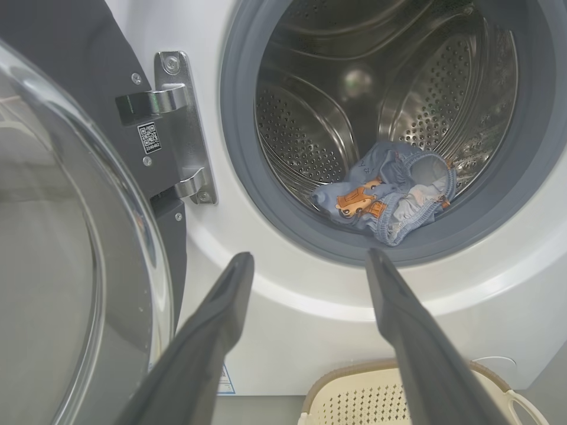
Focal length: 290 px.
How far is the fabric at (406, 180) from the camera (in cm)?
37.0
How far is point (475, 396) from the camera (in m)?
0.054
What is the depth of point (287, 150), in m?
0.652
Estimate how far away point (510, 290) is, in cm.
36.0
